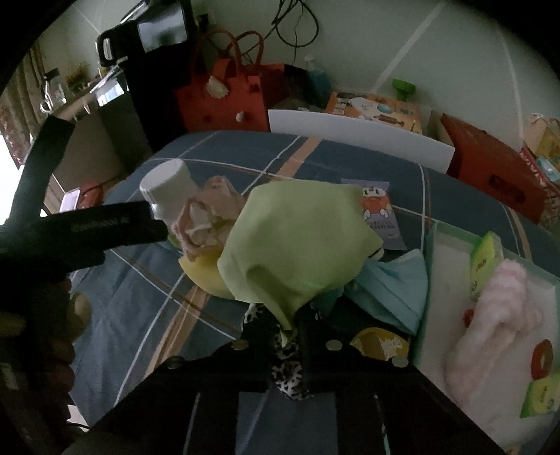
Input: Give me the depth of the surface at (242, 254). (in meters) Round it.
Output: The depth is 0.12 m.
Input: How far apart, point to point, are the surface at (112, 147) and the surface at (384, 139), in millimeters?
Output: Roughly 913 mm in a straight line.
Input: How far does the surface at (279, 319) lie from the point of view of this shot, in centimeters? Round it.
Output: Estimated at 11 cm.
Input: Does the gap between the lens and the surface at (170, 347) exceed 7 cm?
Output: yep
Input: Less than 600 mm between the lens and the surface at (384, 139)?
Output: yep
